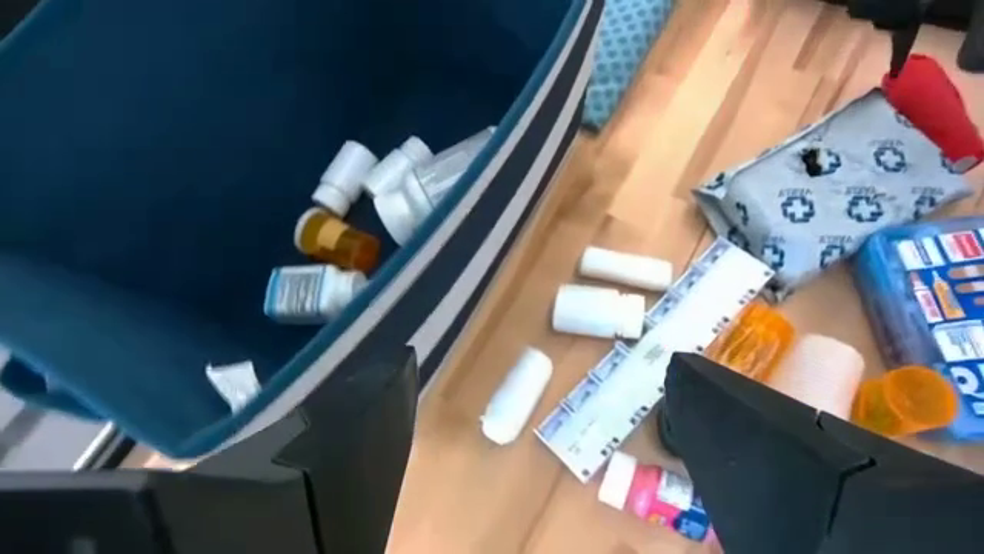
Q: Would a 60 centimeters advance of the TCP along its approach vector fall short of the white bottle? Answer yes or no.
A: no
